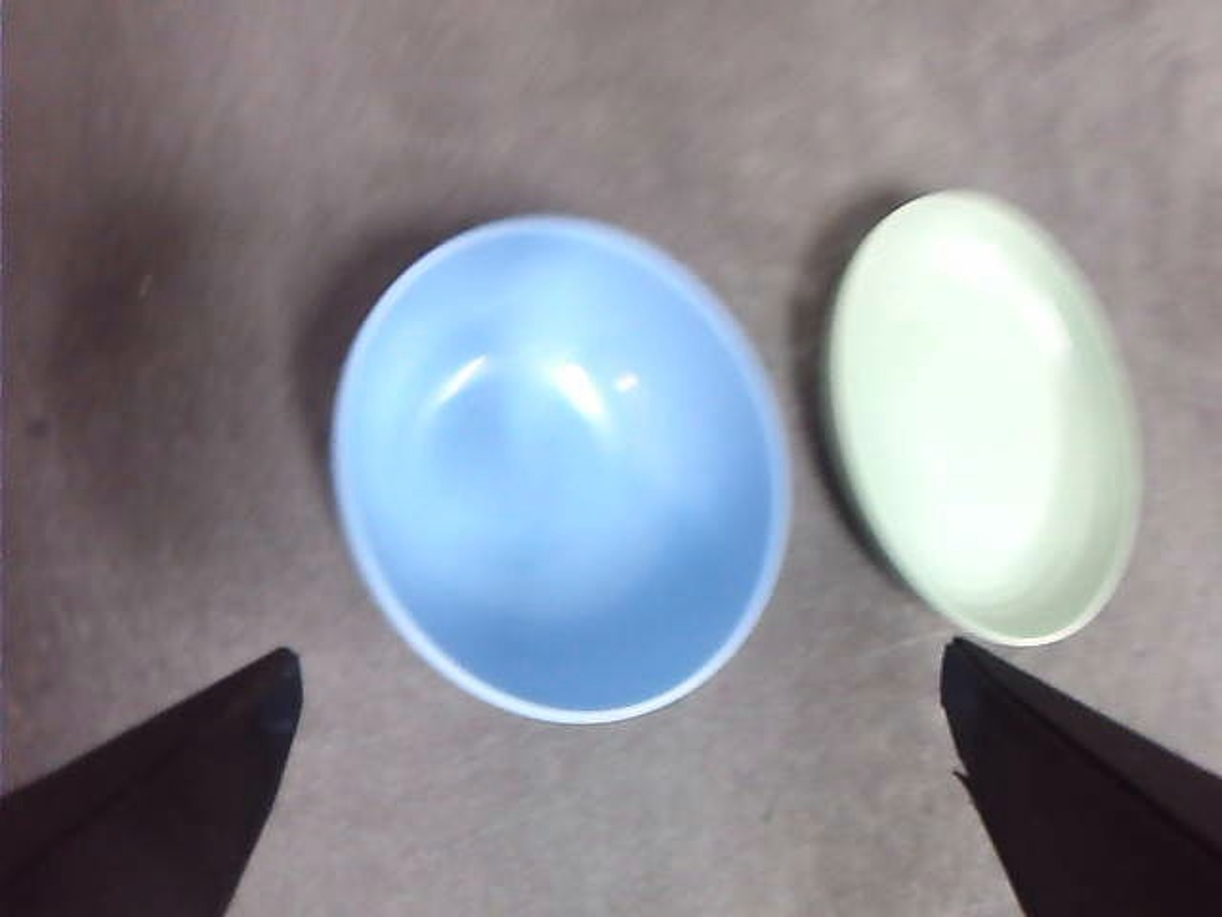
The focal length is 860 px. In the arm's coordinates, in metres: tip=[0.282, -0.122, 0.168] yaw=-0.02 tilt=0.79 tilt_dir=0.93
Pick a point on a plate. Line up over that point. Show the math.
Plate: at (984, 413)
Spot straight below the gripper: (364, 683)
Offset right in the image ≈ 0.276 m
Offset up in the image ≈ 0.123 m
Image right, in the arm's axes = (cos(yaw), sin(yaw)) = (cos(-0.02), sin(-0.02)) = (1.000, -0.020)
Image up, in the arm's axes = (-sin(yaw), cos(yaw)) = (0.020, 1.000)
Move = offset right × image right + offset up × image up = 0.276 × (1.000, -0.020) + 0.123 × (0.020, 1.000) = (0.278, 0.117) m
Goal = tip + move = (0.282, -0.122) + (0.278, 0.117) = (0.560, -0.005) m
Length of the move = √(0.278² + 0.117²) = 0.302 m
Lined up already (within 0.02 m)? 0.302 ≥ 0.02, so no
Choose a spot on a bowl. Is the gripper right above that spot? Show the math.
Bowl: at (564, 465)
Spot straight below the gripper: (364, 683)
Offset right in the image ≈ 0.058 m
Offset up in the image ≈ 0.070 m
Image right, in the arm's axes = (cos(yaw), sin(yaw)) = (cos(-0.02), sin(-0.02)) = (1.000, -0.020)
Image up, in the arm's axes = (-sin(yaw), cos(yaw)) = (0.020, 1.000)
Move = offset right × image right + offset up × image up = 0.058 × (1.000, -0.020) + 0.070 × (0.020, 1.000) = (0.059, 0.069) m
Goal = tip + move = (0.282, -0.122) + (0.059, 0.069) = (0.341, -0.053) m
Length of the move = √(0.059² + 0.069²) = 0.091 m
Lined up (within 0.02 m)? 0.091 ≥ 0.02, so no
